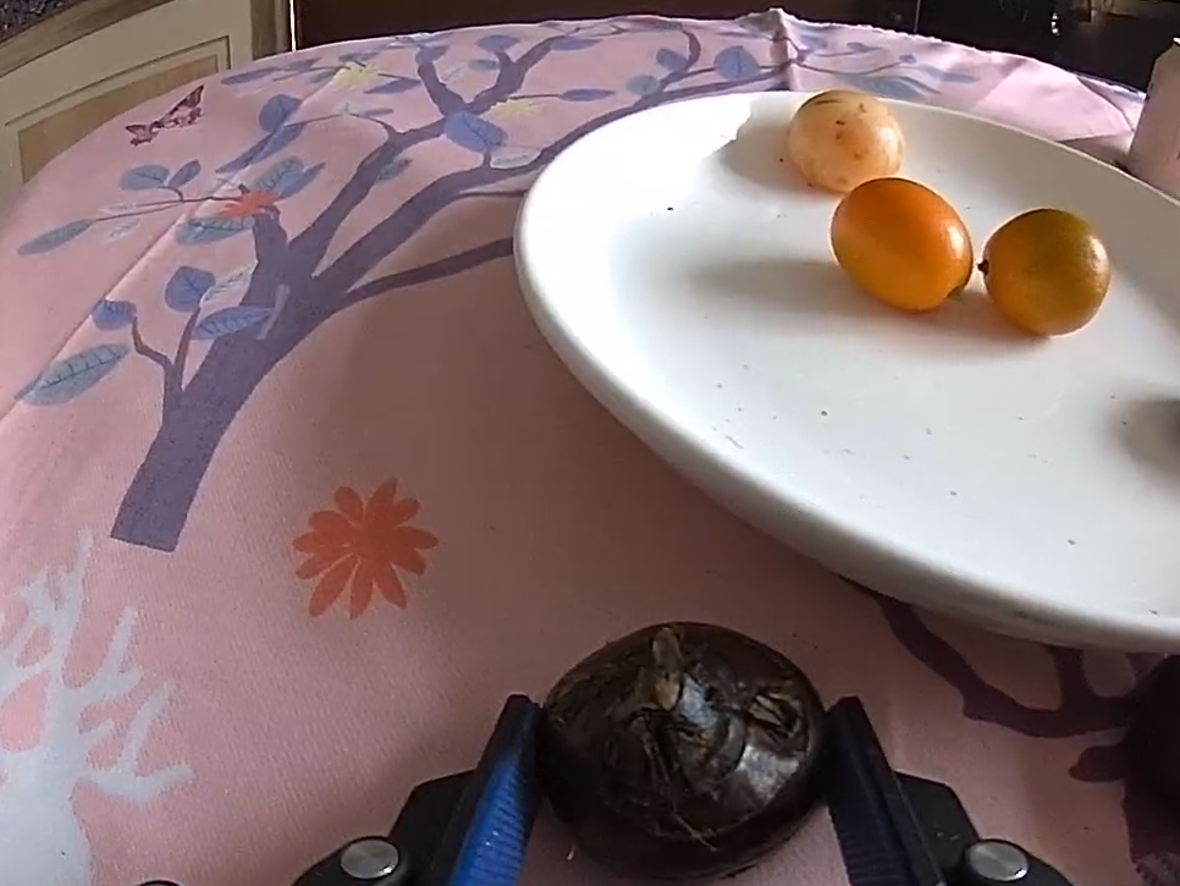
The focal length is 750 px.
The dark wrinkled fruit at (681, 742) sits 0.096 m from the camera.
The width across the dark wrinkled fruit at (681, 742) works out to 0.039 m.
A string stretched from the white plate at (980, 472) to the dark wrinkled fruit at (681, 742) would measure 0.103 m.
